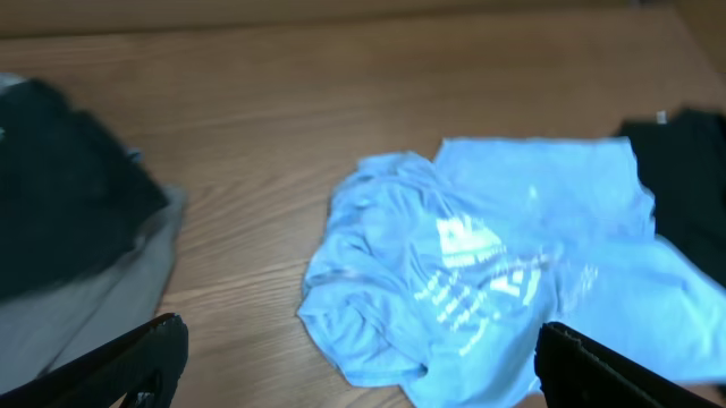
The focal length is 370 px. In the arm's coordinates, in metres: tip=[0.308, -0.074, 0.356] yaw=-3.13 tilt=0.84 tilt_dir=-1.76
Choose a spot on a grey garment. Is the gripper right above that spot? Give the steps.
Grey garment: pixel (66, 319)
Going straight down, the gripper lands at: (292, 341)
Gap right in the image ≈ -0.201 m
Gap up in the image ≈ 0.014 m
Image right, in the arm's axes = (cos(yaw), sin(yaw)) = (cos(-3.13), sin(-3.13)) = (-1.000, -0.012)
Image up, in the arm's axes = (-sin(yaw), cos(yaw)) = (0.012, -1.000)
Move = gap right × image right + gap up × image up = -0.201 × (-1.000, -0.012) + 0.014 × (0.012, -1.000) = (0.201, -0.012) m
New position = tip + move = (0.308, -0.074) + (0.201, -0.012) = (0.509, -0.086) m
Length of the move = √(0.201² + (-0.012)²) = 0.201 m
Lined up (within 0.02 m)? 0.201 ≥ 0.02, so no
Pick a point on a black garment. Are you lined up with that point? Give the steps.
Black garment: pixel (79, 196)
Going straight down, the gripper lands at: (292, 341)
Gap right in the image ≈ -0.192 m
Gap up in the image ≈ 0.110 m
Image right, in the arm's axes = (cos(yaw), sin(yaw)) = (cos(-3.13), sin(-3.13)) = (-1.000, -0.012)
Image up, in the arm's axes = (-sin(yaw), cos(yaw)) = (0.012, -1.000)
Move = gap right × image right + gap up × image up = -0.192 × (-1.000, -0.012) + 0.110 × (0.012, -1.000) = (0.193, -0.108) m
New position = tip + move = (0.308, -0.074) + (0.193, -0.108) = (0.501, -0.182) m
Length of the move = √(0.193² + (-0.108)²) = 0.221 m
Lined up (within 0.02 m)? 0.221 ≥ 0.02, so no
